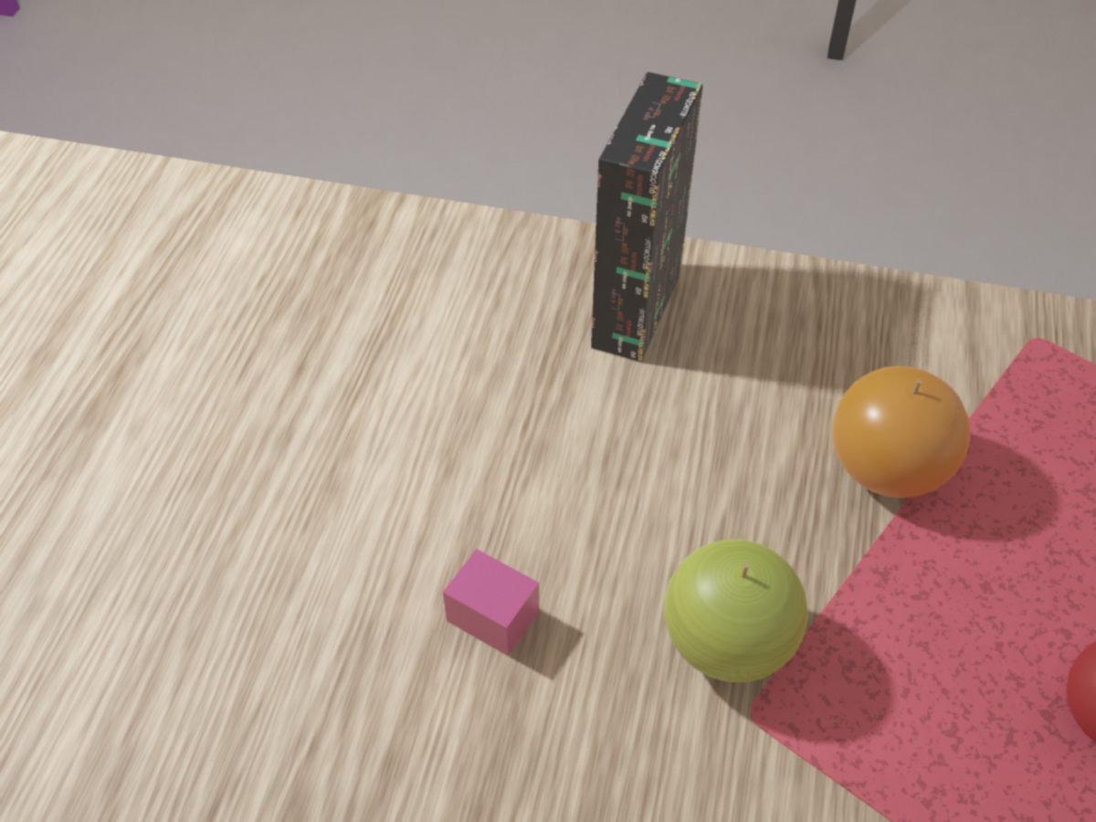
Is point 1068,322 further away from the camera than point 561,23?
1) No 2) Yes
1
What distance separates the box @ 643,213 from the camera?
1) 140 cm 2) 70 cm
2
please estimate depth for the block @ 491,601
1) 136 cm 2) 65 cm
2
Is it point 628,337 or point 753,562 that's farther from the camera?
1) point 753,562 2) point 628,337
2
Calculate the distance from the box @ 643,213 to point 628,337.
1) 27 cm 2) 17 cm 3) 43 cm 4) 11 cm
4
how much behind point 926,446 is point 173,139
1) 116 cm 2) 80 cm 3) 170 cm
3
Estimate the camera's range to point 423,661.
1) 66 cm 2) 14 cm 3) 6 cm 4) 30 cm
1
How distant is point 1068,322 from the block @ 491,601?
1) 32 cm 2) 46 cm 3) 22 cm
2
